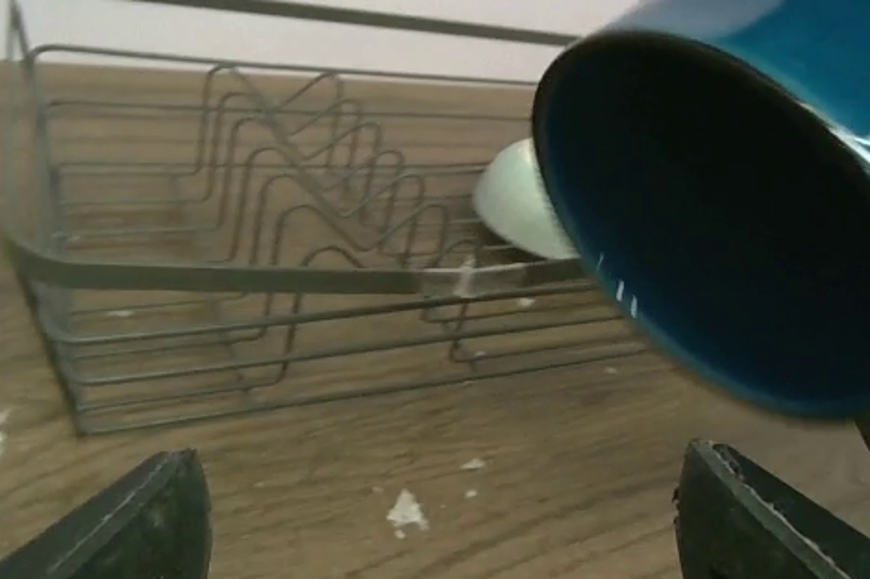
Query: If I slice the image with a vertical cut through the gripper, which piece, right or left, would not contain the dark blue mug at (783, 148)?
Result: Left.
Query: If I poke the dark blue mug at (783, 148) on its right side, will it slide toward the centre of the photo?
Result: Yes.
